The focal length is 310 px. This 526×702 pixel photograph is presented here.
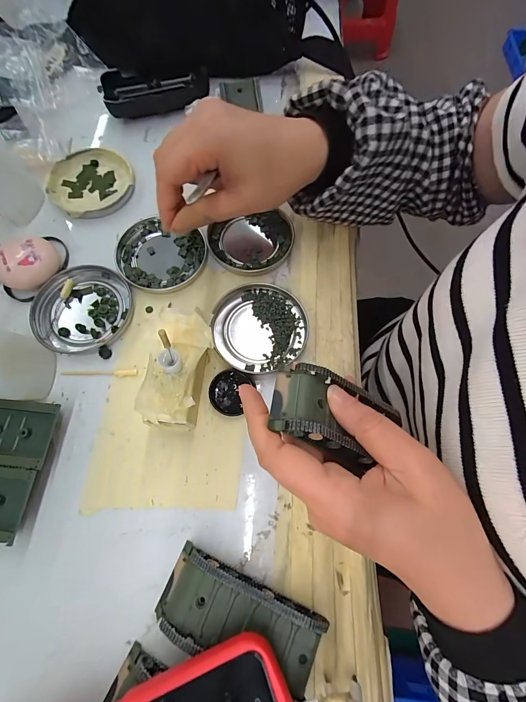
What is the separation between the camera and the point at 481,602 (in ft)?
0.478

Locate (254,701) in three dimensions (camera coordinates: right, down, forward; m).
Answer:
(-0.004, 0.176, 0.154)

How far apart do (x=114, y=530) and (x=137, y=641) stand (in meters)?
0.064

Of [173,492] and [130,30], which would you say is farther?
[130,30]

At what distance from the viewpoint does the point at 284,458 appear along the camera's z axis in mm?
153

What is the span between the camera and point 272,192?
0.730ft

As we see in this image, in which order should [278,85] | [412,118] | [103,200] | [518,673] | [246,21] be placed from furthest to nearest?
1. [278,85]
2. [246,21]
3. [103,200]
4. [412,118]
5. [518,673]

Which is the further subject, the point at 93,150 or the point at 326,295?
the point at 93,150

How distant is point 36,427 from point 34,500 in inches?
1.96

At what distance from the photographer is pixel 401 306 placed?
0.503 m

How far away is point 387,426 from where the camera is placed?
0.529ft

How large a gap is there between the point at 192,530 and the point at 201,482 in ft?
0.101

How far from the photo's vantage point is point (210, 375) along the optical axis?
24.7 cm

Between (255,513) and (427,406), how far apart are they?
5.55 inches

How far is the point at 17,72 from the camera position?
0.321 meters

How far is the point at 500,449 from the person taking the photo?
5.96 inches

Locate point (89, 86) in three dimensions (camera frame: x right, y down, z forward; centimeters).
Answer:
(-18.8, -28.6, 33.2)

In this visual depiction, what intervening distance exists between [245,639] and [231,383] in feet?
0.494

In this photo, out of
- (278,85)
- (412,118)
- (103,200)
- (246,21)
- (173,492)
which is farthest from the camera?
(278,85)

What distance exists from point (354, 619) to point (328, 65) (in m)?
0.540

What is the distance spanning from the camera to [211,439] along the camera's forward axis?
230 millimetres

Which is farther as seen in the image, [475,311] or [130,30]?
[130,30]

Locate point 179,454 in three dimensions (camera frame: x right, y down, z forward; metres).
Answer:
(-0.062, 0.076, 0.226)
